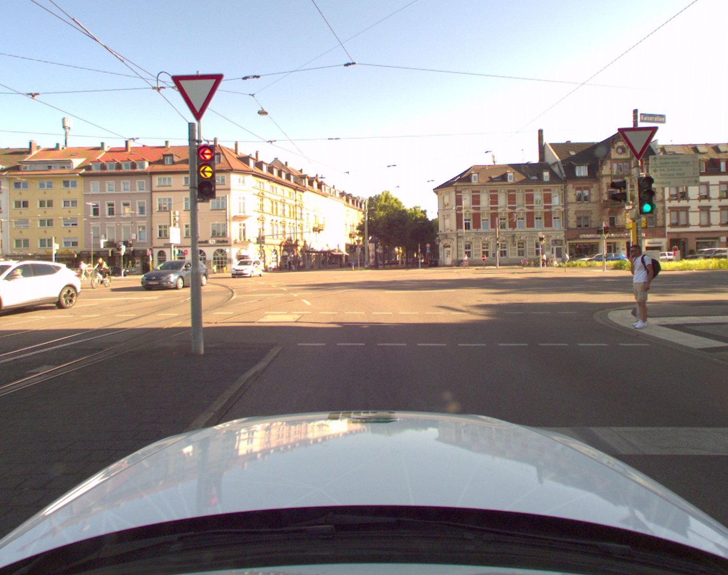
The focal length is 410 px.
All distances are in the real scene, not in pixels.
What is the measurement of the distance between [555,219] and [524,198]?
17.1ft

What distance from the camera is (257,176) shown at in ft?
196

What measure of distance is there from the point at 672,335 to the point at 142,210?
63027 millimetres

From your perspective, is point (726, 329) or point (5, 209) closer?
point (726, 329)

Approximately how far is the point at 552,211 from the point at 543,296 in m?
48.4

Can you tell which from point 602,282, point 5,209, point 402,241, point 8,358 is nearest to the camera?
point 8,358

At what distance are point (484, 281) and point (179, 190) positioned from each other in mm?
49230

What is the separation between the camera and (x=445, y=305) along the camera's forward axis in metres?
12.2

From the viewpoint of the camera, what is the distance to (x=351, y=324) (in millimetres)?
9057

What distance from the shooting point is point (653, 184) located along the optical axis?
28.6 feet

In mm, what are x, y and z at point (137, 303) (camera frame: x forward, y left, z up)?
(14111, 7824, -512)

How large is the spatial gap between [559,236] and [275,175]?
4509cm

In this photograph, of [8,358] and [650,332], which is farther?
[650,332]

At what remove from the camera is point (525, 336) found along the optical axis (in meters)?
7.75

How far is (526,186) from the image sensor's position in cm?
5699

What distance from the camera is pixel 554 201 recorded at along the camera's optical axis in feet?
188

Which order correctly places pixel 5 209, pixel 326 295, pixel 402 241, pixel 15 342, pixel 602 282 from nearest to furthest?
pixel 15 342
pixel 326 295
pixel 602 282
pixel 5 209
pixel 402 241

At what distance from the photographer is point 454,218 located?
57254 millimetres

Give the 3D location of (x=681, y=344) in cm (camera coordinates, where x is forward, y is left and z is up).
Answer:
(710, -530, -92)

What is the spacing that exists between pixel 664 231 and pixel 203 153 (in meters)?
67.7

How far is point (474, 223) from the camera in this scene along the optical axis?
5729cm

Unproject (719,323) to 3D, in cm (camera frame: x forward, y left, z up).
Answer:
(820, -687, -67)

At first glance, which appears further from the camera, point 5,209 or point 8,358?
point 5,209
